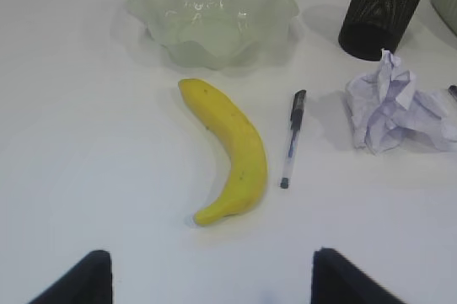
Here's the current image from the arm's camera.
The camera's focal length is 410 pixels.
[request] Which direction and how far sideways to align the fingertips with the pen at [297, 115]? Tell me briefly.
[reply] Close to 0.103 m right.
[request] how far is the yellow banana off the gripper centerline, left or right? Tell me briefly.
[reply] That's 0.005 m right.
[request] How much further along its pointing direction must the tool tip go to reach the level of the pen at [297, 115]? Tell me briefly.
[reply] Looks like 0.372 m.
[request] What is the projected distance from the fingertips to the yellow banana along the approach direction? Tell me briefly.
[reply] Close to 0.338 m.
